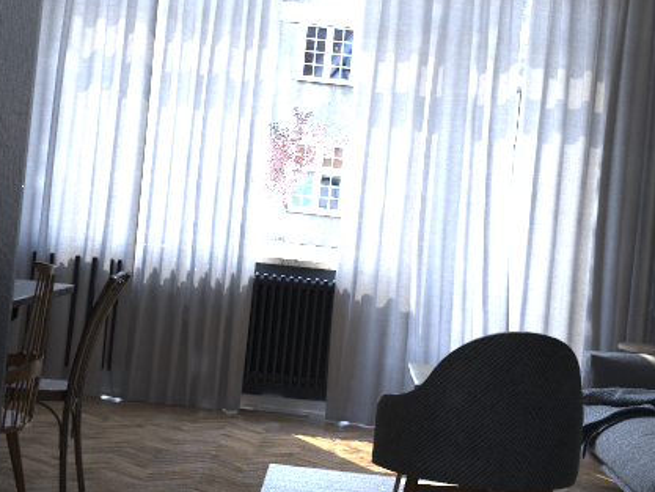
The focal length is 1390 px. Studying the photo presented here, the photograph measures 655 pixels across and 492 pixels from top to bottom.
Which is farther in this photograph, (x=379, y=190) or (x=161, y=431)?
(x=379, y=190)

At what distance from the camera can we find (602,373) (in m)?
6.24

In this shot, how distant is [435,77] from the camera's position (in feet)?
24.1

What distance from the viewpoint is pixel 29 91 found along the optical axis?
6.59 ft

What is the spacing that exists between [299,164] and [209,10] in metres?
0.96

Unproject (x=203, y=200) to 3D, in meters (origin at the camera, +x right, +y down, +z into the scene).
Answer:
(-0.66, -0.24, 7.40)

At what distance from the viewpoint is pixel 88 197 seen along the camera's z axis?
748cm

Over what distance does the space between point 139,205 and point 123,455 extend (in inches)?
74.4

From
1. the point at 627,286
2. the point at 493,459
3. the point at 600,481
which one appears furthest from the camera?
the point at 627,286

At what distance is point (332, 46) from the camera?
7.79m

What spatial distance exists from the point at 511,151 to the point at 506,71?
42 cm

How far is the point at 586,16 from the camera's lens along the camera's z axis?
7.38m

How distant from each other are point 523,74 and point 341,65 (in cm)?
105

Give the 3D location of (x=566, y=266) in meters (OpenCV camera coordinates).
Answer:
(1.26, 0.11, 7.41)

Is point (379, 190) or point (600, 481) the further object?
point (379, 190)

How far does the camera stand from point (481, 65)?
7335mm

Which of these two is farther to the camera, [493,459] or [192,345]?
[192,345]

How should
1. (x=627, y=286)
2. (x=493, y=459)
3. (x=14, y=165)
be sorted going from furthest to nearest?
(x=627, y=286) → (x=493, y=459) → (x=14, y=165)

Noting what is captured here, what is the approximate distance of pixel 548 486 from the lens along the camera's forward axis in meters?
4.06

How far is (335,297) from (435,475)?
3458mm

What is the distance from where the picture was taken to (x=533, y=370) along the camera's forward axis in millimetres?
3962

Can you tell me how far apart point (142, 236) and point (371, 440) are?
5.43 ft

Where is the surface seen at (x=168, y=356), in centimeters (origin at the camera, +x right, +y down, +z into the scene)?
(-85, 59, 745)
